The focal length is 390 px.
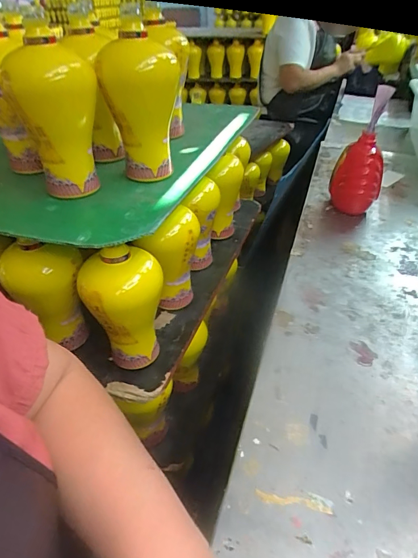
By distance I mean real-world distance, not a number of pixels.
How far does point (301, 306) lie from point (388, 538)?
0.969 feet

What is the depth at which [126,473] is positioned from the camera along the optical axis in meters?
0.274

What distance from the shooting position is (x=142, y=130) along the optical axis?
521mm

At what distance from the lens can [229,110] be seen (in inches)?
29.26

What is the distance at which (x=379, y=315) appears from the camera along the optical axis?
0.548 metres

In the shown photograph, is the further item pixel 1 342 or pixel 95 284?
pixel 95 284

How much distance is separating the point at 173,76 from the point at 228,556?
477 mm

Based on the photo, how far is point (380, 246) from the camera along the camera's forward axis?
68.7cm

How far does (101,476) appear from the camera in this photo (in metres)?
0.269

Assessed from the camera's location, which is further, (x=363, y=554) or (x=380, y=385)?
(x=380, y=385)

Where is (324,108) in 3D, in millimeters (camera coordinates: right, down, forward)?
(369, -548, 1242)

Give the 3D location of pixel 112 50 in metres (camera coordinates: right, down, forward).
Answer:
(-0.115, -0.274, 0.463)

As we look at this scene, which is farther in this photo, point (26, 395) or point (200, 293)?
point (200, 293)

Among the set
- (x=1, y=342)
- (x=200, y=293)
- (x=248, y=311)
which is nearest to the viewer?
(x=1, y=342)

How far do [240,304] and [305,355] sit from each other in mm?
540

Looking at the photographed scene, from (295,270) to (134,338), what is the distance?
27.9 centimetres

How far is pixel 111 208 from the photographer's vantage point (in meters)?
0.493

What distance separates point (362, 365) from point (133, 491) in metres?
0.324

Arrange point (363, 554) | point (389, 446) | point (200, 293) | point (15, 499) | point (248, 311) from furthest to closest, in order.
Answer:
1. point (248, 311)
2. point (200, 293)
3. point (389, 446)
4. point (363, 554)
5. point (15, 499)

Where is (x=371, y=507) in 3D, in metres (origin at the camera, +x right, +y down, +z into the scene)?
(0.144, 0.203, 0.345)

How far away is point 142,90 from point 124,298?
0.255 m

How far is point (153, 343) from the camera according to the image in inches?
21.83

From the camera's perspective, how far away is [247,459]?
0.379 metres
